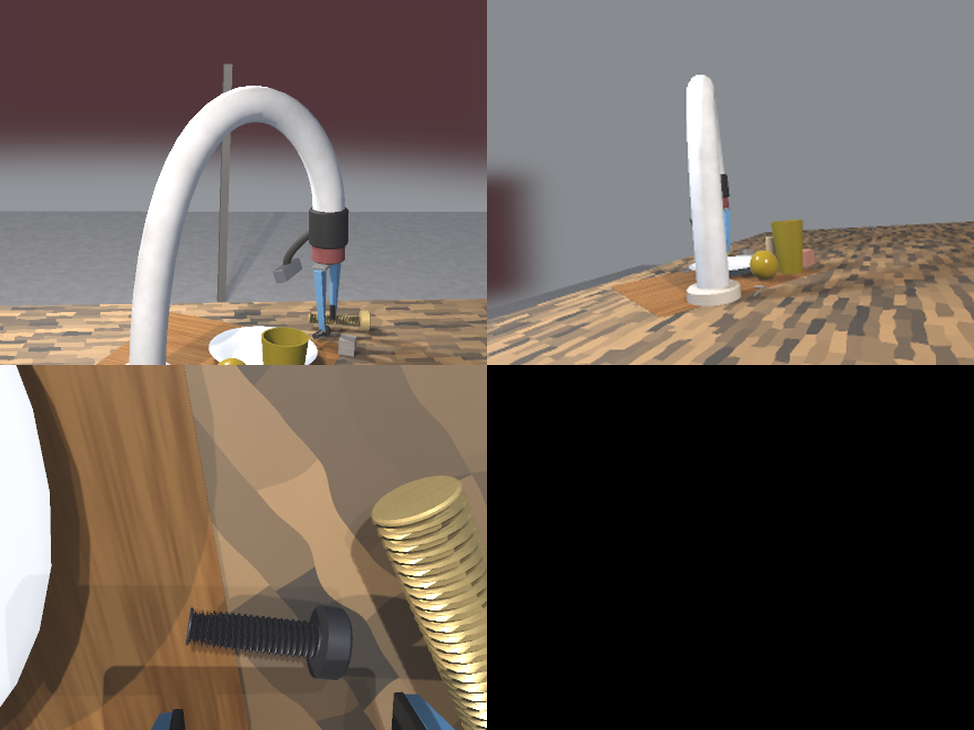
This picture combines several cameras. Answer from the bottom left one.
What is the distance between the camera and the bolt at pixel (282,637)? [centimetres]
10.7 cm
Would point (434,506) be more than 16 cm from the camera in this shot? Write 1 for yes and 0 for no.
0
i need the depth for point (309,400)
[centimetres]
10.0 cm
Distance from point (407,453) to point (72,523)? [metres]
0.087 m
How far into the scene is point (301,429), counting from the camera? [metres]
0.103 m
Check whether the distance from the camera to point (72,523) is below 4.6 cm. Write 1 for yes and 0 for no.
0
